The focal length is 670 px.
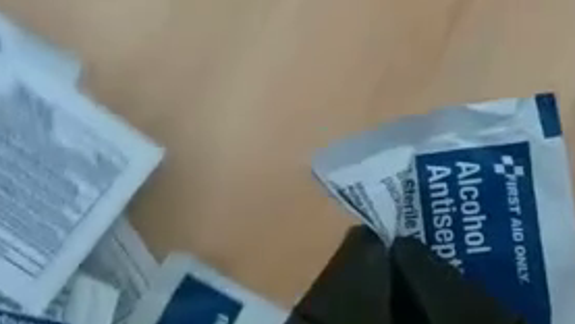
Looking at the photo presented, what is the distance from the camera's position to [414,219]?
0.351 ft

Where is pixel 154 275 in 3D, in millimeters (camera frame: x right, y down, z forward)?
(-35, 30, 184)

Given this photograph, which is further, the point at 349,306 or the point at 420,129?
the point at 420,129

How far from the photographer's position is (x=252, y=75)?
0.194 m

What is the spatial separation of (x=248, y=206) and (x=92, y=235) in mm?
43

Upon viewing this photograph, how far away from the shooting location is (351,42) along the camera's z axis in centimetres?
20.0

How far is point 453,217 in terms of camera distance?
0.352ft

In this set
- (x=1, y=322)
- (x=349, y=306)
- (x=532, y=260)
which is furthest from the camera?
(x=1, y=322)

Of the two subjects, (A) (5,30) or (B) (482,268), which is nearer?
(B) (482,268)

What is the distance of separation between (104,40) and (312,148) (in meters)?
0.065

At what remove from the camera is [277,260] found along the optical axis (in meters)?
0.191

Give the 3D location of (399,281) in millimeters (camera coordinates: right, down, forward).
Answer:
(15, 16, 87)

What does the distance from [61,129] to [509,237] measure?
0.117 metres

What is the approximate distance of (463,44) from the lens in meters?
0.205

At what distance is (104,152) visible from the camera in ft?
0.579

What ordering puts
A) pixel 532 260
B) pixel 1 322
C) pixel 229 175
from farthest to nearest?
pixel 229 175 → pixel 1 322 → pixel 532 260

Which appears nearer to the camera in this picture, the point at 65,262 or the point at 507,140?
the point at 507,140

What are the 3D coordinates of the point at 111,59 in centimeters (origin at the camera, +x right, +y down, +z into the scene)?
(-4.8, -2.8, 18.8)

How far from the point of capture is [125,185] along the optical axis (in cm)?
17.6

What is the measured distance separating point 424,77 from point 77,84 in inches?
3.93

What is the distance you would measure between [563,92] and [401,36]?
0.185 ft

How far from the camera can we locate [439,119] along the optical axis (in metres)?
0.109
